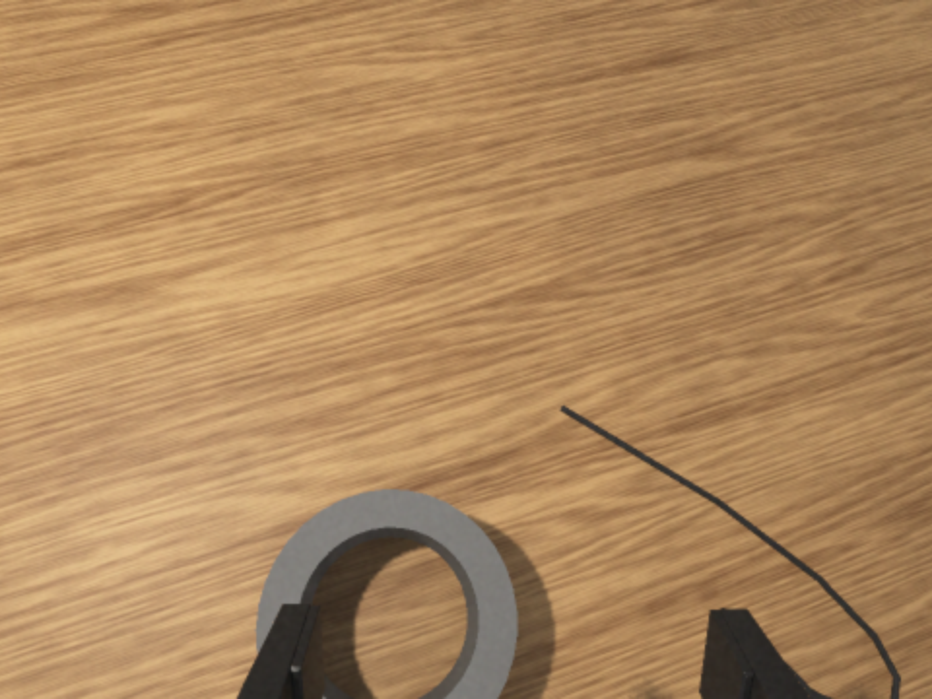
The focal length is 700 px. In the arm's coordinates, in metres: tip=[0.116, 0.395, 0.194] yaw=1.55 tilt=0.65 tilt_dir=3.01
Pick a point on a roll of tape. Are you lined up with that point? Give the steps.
Roll of tape: pixel (433, 527)
Spot straight below the gripper: (435, 620)
Offset right in the image ~ -0.005 m
Offset up in the image ~ 0.039 m
Image right, in the arm's axes = (cos(yaw), sin(yaw)) = (cos(1.55), sin(1.55)) = (0.021, 1.000)
Image up, in the arm's axes = (-sin(yaw), cos(yaw)) = (-1.000, 0.021)
Move = offset right * image right + offset up * image up = -0.005 * (0.021, 1.000) + 0.039 * (-1.000, 0.021) = (-0.039, -0.004) m
Target = tip + move = (0.116, 0.395) + (-0.039, -0.004) = (0.077, 0.391) m
Length of the move = sqrt((-0.039)**2 + (-0.004)**2) = 0.039 m
Lined up (within 0.02 m)? 0.039 >= 0.02, so no
